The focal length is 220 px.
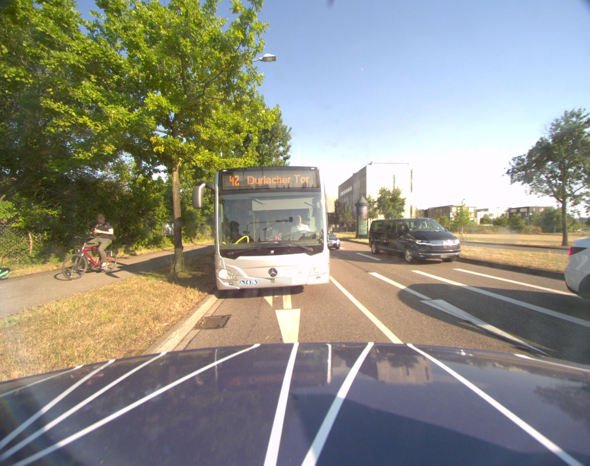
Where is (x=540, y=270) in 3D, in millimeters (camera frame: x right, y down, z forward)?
(7600, 1164, 6744)

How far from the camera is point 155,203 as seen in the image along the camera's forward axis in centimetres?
1230

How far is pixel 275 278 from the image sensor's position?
4.54m

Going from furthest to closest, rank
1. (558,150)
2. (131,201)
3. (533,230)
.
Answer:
(533,230)
(558,150)
(131,201)

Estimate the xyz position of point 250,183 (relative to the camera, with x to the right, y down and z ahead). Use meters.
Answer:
(-0.95, -1.06, 4.72)

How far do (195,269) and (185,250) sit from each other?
302 inches

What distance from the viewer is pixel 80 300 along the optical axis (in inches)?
195

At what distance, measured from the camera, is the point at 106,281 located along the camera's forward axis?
260 inches

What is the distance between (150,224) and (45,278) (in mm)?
7566

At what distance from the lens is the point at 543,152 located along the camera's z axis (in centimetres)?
1748

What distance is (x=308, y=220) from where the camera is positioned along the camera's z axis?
6228mm

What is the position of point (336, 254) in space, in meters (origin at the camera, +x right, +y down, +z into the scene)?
(2.60, 1.33, 13.76)

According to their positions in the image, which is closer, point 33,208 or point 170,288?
point 170,288

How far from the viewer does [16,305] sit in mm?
4568

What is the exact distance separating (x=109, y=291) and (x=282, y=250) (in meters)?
4.67

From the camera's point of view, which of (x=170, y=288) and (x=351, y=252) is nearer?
(x=170, y=288)

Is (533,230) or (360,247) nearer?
(360,247)

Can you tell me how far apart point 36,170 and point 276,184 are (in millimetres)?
7921

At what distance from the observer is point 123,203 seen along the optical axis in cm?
1116

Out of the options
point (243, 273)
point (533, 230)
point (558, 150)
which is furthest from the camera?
point (533, 230)

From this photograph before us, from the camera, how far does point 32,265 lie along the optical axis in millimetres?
7218

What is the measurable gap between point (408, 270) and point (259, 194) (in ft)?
21.7

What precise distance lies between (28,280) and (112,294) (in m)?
3.59
